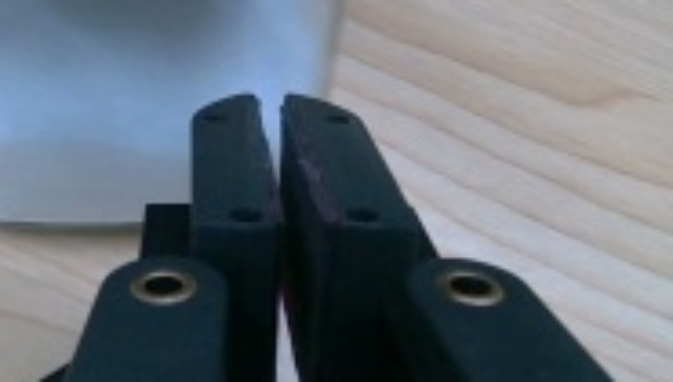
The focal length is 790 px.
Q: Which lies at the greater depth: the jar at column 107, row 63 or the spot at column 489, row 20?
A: The spot at column 489, row 20, it's more distant.
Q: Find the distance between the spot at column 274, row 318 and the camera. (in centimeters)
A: The camera is 8.0 cm from the spot at column 274, row 318.
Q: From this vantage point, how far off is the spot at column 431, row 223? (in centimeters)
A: Maybe 15.5 cm.
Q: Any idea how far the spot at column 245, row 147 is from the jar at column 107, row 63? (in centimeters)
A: approx 3.9 cm
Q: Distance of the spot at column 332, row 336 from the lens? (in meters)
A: I'd say 0.080 m.
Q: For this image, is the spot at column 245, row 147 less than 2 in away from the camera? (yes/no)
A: No.
